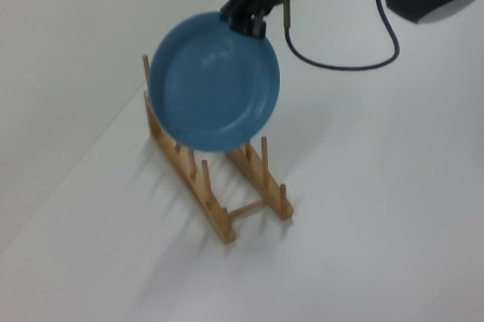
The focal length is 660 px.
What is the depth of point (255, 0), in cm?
80.1
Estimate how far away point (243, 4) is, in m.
0.83
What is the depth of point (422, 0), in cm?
66.0
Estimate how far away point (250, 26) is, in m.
0.81
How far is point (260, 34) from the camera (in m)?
0.81
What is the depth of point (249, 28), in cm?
81.1
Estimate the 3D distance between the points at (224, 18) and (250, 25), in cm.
8.9
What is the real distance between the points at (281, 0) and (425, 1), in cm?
18.1
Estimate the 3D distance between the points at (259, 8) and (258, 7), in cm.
0.2
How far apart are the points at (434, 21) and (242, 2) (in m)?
0.25
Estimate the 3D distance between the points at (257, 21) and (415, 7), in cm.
20.8
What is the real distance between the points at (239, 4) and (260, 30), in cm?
4.7
